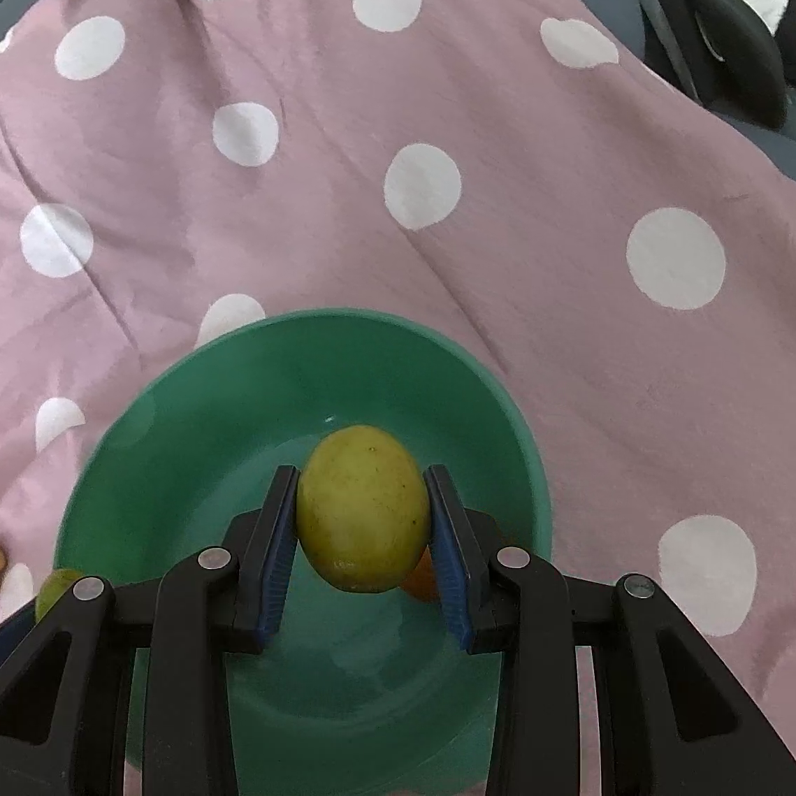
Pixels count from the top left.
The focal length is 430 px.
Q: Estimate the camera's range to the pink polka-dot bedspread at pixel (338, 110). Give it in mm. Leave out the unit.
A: 317
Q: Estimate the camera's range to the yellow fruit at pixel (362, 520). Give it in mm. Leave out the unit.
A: 92
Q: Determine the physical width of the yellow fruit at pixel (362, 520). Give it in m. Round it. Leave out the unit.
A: 0.03
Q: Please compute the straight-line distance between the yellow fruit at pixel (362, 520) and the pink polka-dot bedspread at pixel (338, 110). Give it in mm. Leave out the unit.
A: 336
